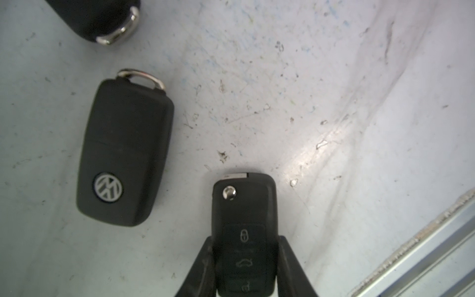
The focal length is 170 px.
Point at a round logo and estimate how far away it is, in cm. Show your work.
Position in the image: (108, 187)
Edges: (94, 180), (121, 194)
Span in pixels = sqrt((121 - 94)**2 + (194 - 180)**2) = 30 px
Real span ~ 1.3 cm
Depth = focal length * real span / span in pixels = 170 * 1.3 / 30 = 7.4 cm
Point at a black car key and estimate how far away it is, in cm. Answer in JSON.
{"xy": [244, 205], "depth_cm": 7.8}
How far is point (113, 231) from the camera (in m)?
0.091
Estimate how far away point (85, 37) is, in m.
0.073
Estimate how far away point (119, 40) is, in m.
0.078
